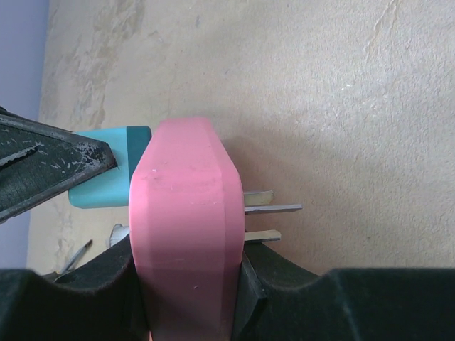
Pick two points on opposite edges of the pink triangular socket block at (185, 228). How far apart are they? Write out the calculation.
True span ≈ 3.0 cm
Edges: (130, 229), (244, 228)
Span in the image = √((244 - 130)² + (229 - 228)²) = 114 px
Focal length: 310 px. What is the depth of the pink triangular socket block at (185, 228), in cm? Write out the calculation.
Distance from the camera = focal length · true span / span in the image = 310 · 3.0 / 114 = 8.2 cm
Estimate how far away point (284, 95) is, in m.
0.182
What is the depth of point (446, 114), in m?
0.123
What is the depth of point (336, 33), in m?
0.161
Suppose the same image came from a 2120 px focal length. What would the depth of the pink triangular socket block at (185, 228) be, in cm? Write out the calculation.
Distance from the camera = focal length · true span / span in the image = 2120 · 3.0 / 114 = 55.8 cm
